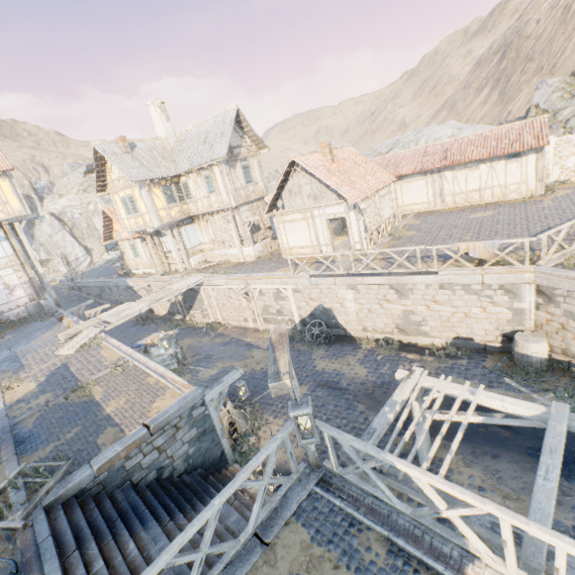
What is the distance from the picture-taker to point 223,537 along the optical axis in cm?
708

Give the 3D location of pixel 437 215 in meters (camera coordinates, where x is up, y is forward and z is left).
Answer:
(5.01, 21.93, -10.34)

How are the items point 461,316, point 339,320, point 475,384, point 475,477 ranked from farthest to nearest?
1. point 339,320
2. point 461,316
3. point 475,384
4. point 475,477

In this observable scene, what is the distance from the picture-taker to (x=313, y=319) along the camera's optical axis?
1729 centimetres

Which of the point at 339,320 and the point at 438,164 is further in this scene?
the point at 438,164

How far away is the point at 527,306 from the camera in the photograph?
11602 mm

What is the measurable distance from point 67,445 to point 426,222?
21325 millimetres

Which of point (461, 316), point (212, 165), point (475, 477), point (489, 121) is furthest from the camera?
point (489, 121)

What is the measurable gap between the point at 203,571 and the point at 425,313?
1159 centimetres

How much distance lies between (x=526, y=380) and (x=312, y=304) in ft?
30.5

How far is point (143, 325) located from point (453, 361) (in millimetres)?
22204

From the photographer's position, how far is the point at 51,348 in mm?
15670

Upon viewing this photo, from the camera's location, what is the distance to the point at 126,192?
2159 cm

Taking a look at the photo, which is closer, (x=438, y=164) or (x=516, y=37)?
(x=438, y=164)

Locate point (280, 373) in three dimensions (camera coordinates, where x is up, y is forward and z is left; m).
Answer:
(-1.05, 3.89, 0.09)

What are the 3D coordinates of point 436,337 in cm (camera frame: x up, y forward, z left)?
(-217, 1393, -648)

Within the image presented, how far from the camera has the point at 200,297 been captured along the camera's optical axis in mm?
21973

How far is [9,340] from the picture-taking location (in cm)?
1878

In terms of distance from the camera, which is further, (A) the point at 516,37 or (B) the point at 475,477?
(A) the point at 516,37

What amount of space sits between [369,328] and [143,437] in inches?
429

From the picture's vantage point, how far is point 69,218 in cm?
5456

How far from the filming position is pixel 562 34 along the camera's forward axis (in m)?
46.7

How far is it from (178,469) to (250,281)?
11.0 m
